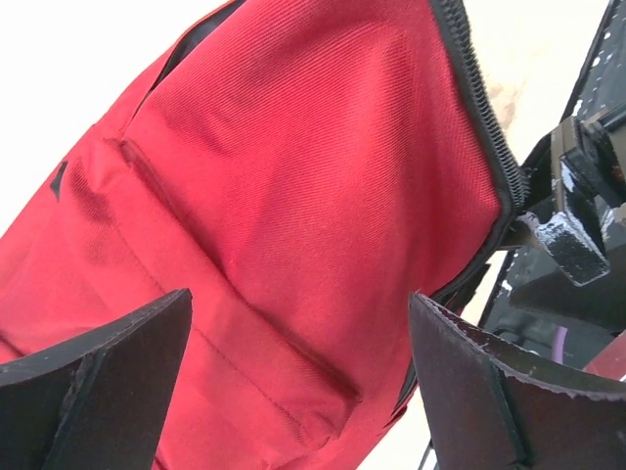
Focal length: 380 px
Input: What depth does the camera see the spot at pixel (x=422, y=419) at?
Output: 36.2 centimeters.
Input: Of the spot at pixel (x=603, y=134) and the spot at pixel (x=40, y=64), which has the smaller depth?
Output: The spot at pixel (x=603, y=134).
Input: Given 60 centimeters, is the spot at pixel (x=21, y=71) nearer the camera than that? Write 1 for yes and 0 for no.
Output: 1
Input: Along the viewing direction, how far away is the spot at pixel (x=77, y=446)?
Output: 7.9 centimeters.
Input: Say how far the spot at pixel (x=484, y=117) is from the spot at pixel (x=541, y=62).
Output: 26.9 centimeters.
Input: For the log: distance between the spot at pixel (x=422, y=419) and the spot at pixel (x=603, y=134)?
Output: 29.8 centimeters.
Input: is the spot at pixel (x=484, y=117) closer than 25 centimeters to the camera
Write 1 for yes and 0 for no.
Output: 1
Input: Distance, the spot at pixel (x=21, y=71) to the spot at pixel (x=77, y=446)?
Output: 44.2 centimeters.
